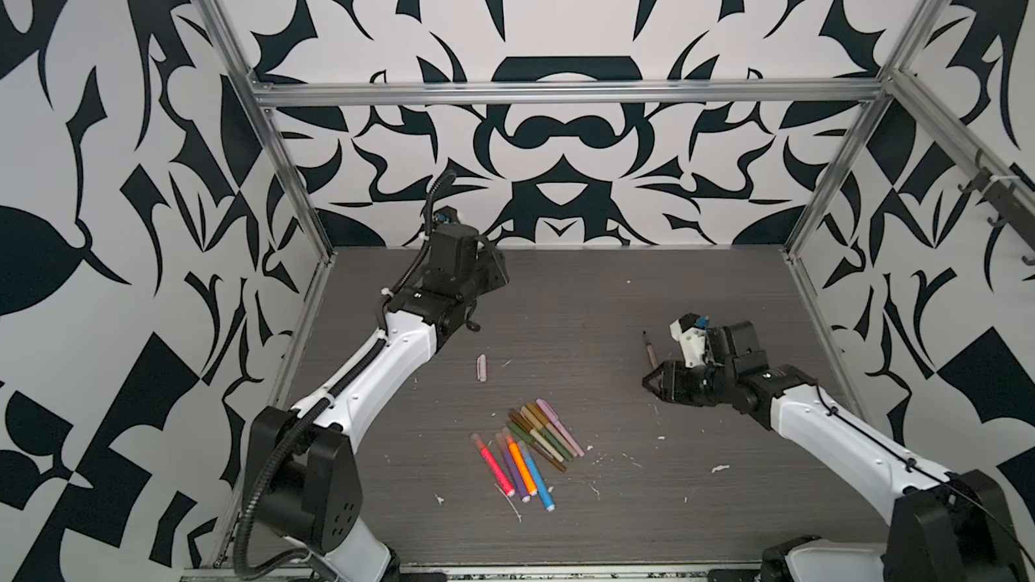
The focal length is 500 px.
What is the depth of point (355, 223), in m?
1.209
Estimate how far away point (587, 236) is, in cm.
125.6
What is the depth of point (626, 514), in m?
0.841
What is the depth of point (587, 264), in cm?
127.1
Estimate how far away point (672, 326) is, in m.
0.837
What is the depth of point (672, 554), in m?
0.799
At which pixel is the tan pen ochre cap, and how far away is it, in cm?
(528, 404), 95.5 cm
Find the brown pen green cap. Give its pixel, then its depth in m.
(523, 436), 0.915 m
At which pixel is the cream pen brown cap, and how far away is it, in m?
(513, 414), 0.943 m
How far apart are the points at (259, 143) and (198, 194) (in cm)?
23.3
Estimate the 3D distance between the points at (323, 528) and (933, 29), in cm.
116.9
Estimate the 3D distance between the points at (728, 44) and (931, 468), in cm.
75.7
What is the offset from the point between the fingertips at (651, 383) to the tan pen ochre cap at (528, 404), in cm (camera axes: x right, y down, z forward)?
-21.7, 5.6, 8.5
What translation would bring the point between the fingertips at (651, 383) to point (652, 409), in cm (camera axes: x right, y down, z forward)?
2.2, 6.7, 8.8
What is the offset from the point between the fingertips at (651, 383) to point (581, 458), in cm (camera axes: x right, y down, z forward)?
-12.0, 14.1, 2.4
